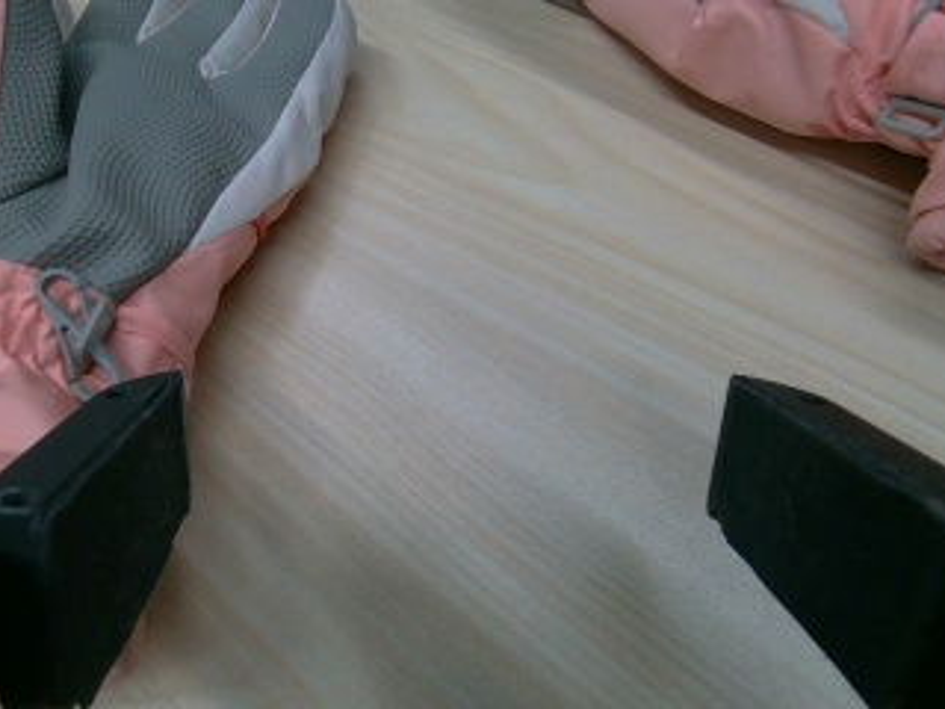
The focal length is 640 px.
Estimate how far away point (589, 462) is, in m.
0.131
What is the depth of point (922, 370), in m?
0.134
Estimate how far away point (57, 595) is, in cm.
6.0
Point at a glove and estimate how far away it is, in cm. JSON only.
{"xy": [884, 69], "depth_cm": 14.0}
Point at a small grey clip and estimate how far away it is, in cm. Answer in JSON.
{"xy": [81, 335], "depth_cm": 11.5}
